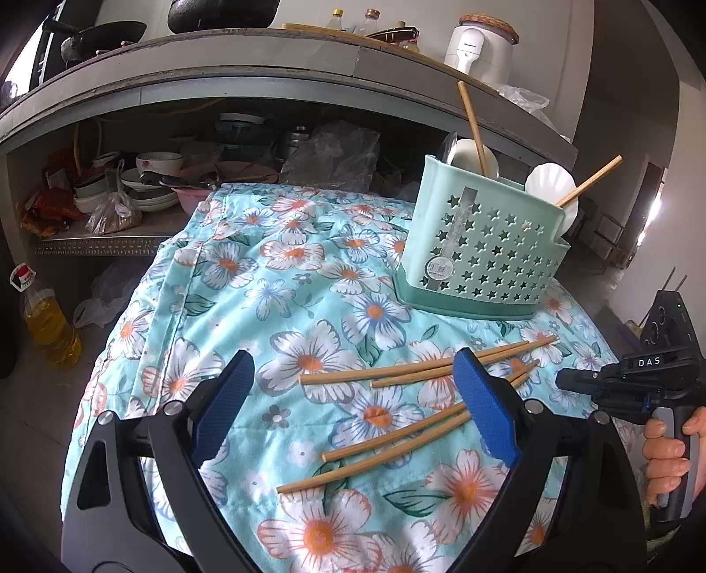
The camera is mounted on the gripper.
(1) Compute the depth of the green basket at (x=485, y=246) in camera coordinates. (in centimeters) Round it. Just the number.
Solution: 22
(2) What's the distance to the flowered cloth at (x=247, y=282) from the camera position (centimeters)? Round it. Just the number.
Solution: 24
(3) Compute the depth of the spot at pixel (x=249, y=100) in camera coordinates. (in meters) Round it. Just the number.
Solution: 0.65
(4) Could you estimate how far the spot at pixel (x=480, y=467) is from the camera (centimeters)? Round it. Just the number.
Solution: 14
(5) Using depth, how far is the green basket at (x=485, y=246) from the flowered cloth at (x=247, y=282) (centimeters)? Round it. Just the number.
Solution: 22
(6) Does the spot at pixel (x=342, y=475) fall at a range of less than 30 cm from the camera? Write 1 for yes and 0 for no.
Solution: 1
